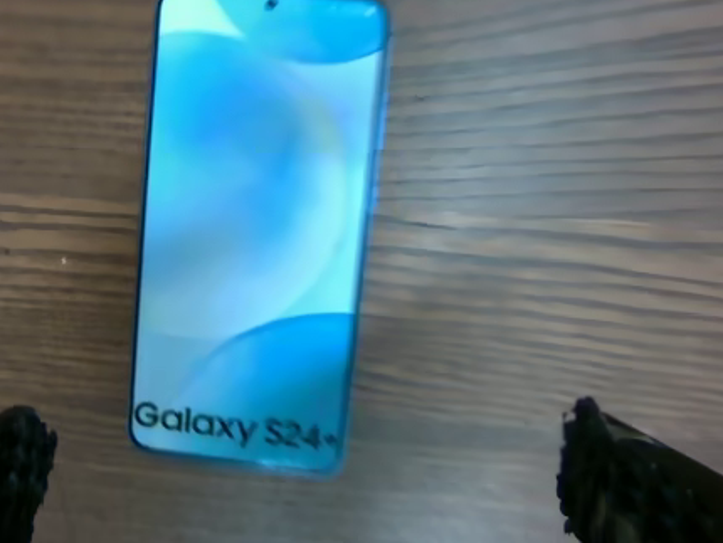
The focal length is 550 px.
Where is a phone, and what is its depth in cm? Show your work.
Position in the image: (259, 226)
Opposite edges: (144, 220), (367, 237)
Apparent size = sqrt((367 - 144)^2 + (237 - 220)^2) = 224 px
Physical size ≈ 7.4 cm
Depth = focal length * physical size / apparent size = 550 * 7.4 / 224 = 18.2 cm
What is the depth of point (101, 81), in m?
0.19
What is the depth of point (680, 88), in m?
0.17
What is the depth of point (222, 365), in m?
0.18
